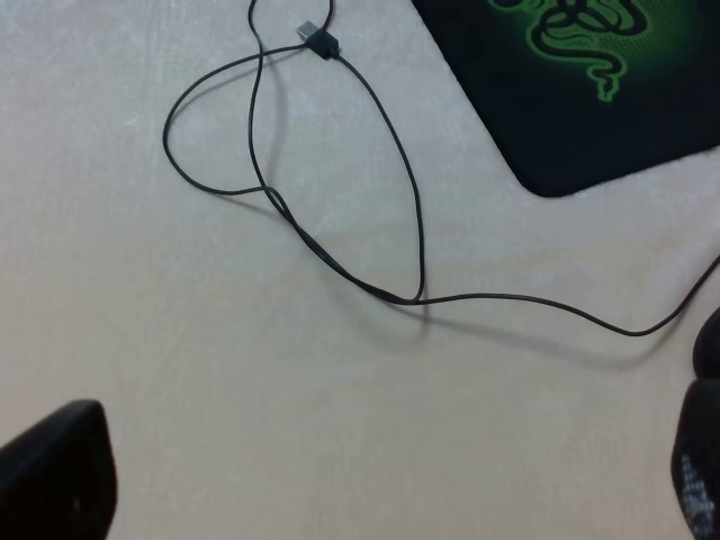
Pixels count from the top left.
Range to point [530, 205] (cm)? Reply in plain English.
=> About 40.7 cm.
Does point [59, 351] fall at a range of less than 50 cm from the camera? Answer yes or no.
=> yes
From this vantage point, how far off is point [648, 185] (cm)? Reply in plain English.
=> Around 41.4 cm.
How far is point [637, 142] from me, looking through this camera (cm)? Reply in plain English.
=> Somewhere near 43.0 cm.
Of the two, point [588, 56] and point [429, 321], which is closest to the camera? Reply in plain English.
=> Point [429, 321].
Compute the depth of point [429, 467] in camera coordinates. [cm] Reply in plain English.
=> Maybe 32.9 cm.
